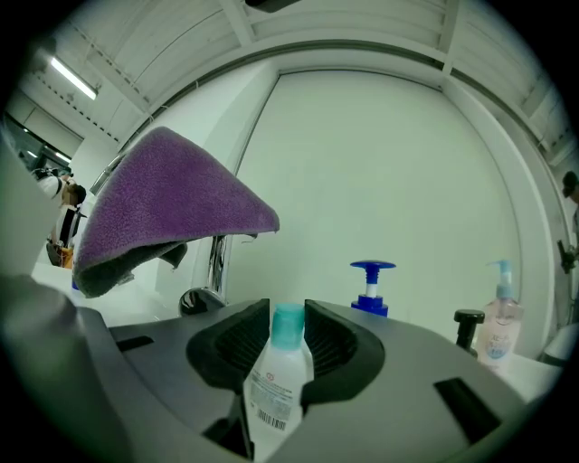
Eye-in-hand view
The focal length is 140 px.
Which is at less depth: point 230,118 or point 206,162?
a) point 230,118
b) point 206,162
b) point 206,162
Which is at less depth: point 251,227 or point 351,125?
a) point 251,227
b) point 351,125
a) point 251,227
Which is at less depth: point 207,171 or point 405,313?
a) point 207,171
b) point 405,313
a) point 207,171
